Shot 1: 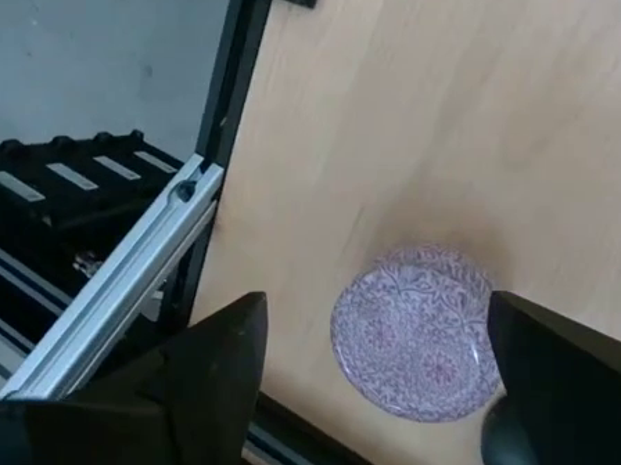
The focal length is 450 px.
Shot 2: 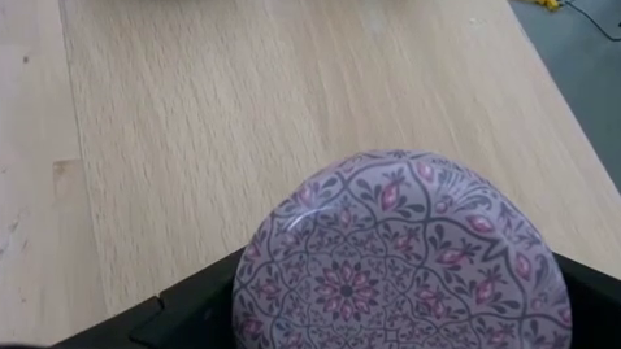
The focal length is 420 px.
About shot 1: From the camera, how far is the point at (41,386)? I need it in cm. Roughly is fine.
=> Along the camera's viewing axis, the point at (41,386) is 19 centimeters out.
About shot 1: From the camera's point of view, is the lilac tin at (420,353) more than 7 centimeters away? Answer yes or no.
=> Yes
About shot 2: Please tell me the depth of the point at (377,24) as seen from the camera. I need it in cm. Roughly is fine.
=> Looking through the camera, the point at (377,24) is about 17 centimeters away.
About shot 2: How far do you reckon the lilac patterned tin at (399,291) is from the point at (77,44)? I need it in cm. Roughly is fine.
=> The lilac patterned tin at (399,291) and the point at (77,44) sit about 13 centimeters from each other.
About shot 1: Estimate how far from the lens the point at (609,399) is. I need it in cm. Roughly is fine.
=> Relative to the camera, the point at (609,399) sits at a depth of 6 centimeters.
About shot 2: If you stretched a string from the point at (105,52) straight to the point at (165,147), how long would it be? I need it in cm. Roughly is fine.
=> The estimated distance from the point at (165,147) to the point at (105,52) is 4 centimeters.
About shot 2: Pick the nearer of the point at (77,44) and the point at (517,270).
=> From the camera's viewpoint, the closer of the point at (77,44) and the point at (517,270) is the point at (517,270).
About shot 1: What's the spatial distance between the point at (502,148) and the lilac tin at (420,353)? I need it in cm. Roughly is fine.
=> Measured in 3D, the distance from the point at (502,148) to the lilac tin at (420,353) is 8 centimeters.
